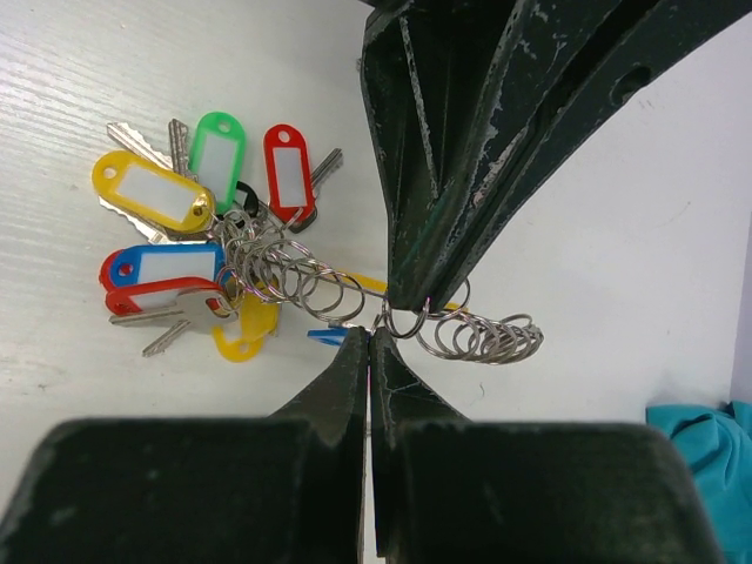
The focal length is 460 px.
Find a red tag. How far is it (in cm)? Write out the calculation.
Location: (286, 152)
Edges: (285, 125), (293, 216)
Apparent span = √((293 - 285)² + (216 - 125)²) = 91 px
Physical span ≈ 4.6 cm
Distance = focal length · physical span / apparent span = 460 · 4.6 / 91 = 23.3 cm
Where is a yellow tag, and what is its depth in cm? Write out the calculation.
Location: (134, 185)
Edges: (141, 216), (163, 169)
Apparent span = √((163 - 141)² + (216 - 169)²) = 52 px
Physical span ≈ 2.2 cm
Distance = focal length · physical span / apparent span = 460 · 2.2 / 52 = 19.5 cm
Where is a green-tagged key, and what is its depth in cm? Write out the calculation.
Location: (217, 149)
Edges: (210, 190), (225, 112)
Apparent span = √((225 - 210)² + (190 - 112)²) = 79 px
Physical span ≈ 3.6 cm
Distance = focal length · physical span / apparent span = 460 · 3.6 / 79 = 21.0 cm
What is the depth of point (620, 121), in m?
0.382
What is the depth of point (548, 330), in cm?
33.9
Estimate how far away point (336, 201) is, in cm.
24.5
